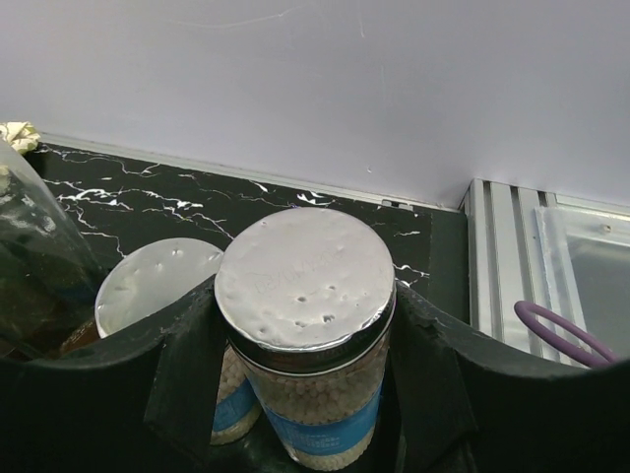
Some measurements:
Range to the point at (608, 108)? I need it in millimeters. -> 344 millimeters
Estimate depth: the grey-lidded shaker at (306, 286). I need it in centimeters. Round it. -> 12 centimeters
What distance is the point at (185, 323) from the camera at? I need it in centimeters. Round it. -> 9 centimeters
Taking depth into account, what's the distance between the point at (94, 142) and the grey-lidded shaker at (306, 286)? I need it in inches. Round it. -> 20 inches
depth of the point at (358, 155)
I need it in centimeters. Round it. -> 44 centimeters
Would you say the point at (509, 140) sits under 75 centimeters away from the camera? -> yep
